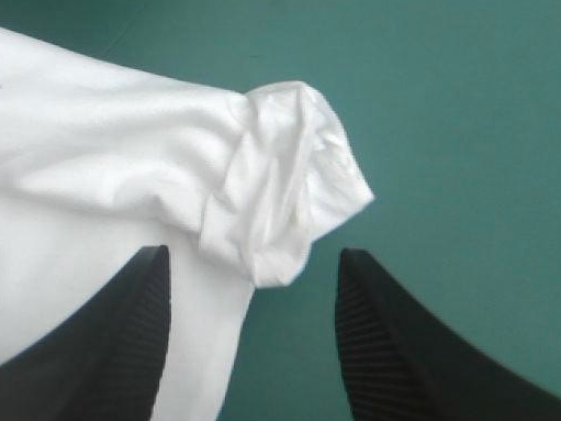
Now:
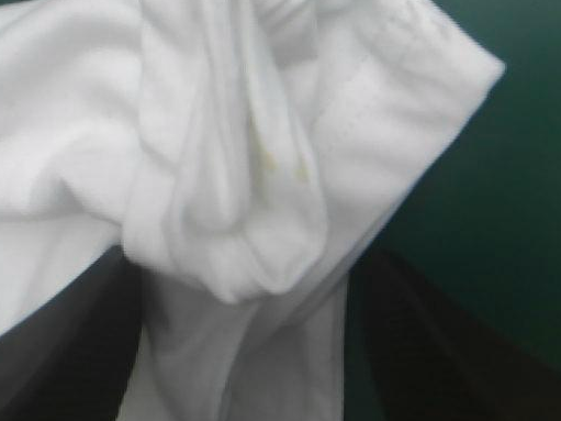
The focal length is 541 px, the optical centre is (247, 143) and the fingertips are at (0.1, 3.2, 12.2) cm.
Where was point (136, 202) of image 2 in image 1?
[209, 222]
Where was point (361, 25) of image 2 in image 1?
[319, 158]
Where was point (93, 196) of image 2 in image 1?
[179, 211]
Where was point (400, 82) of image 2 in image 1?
[327, 189]
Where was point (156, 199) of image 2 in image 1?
[221, 224]
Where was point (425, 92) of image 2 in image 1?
[339, 198]
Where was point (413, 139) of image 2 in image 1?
[326, 218]
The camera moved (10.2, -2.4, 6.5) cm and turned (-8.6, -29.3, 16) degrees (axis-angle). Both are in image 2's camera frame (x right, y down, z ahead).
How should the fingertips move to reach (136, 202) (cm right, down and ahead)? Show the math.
In image 1: (209, 222)
Lens distortion: small
With the camera's turn undone = (209, 222) rotated by (8.6, 29.3, -16) degrees = (513, 110)
Disparity in x = 513 − 136 = 377 px
Pixels from centre = 513 − 247 = 266 px
Depth = (focal length × move right − pixels from centre × move ahead) ÷ disparity = (541 × 10.2 − 266 × 6.5) ÷ 377 = (5518.2 − 1729) ÷ 377 = 3789.2 ÷ 377 = 10.1 cm
Right of the camera = (x − centre x) × depth ÷ focal length = (136 − 247) × 10.1 ÷ 541 = -2.1 cm
Down from the camera = (y − centre y) × depth ÷ focal length = (202 − 143) × 10.1 ÷ 541 = 1.1 cm
Offset = (right, down, depth) − fingertips = (-2.1, 1.1, 10.1) − (0.1, 3.2, 12.2) = (-2.2, -2.1, -2.1) cm
If I closed now, would that point be between the fingertips? no
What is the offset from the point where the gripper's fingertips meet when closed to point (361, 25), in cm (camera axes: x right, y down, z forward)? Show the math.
In image 1: (319, 158)
Lens distortion: small
With the camera's turn undone = (319, 158) rotated by (8.6, 29.3, -16) degrees = (641, -2)
Disparity in x = 641 − 361 = 280 px
Pixels from centre = 641 − 247 = 394 px
Depth = (focal length × move right − pixels from centre × move ahead) ÷ disparity = (541 × 10.2 − 394 × 6.5) ÷ 280 = (5518.2 − 2561) ÷ 280 = 2957.2 ÷ 280 = 10.6 cm
Right of the camera = (x − centre x) × depth ÷ focal length = (361 − 247) × 10.6 ÷ 541 = 2.2 cm
Down from the camera = (y − centre y) × depth ÷ focal length = (25 − 143) × 10.6 ÷ 541 = -2.3 cm
Offset = (right, down, depth) − fingertips = (2.2, -2.3, 10.6) − (0.1, 3.2, 12.2) = (2.1, -5.5, -1.6) cm
If I closed now, would that point be between the fingertips? no
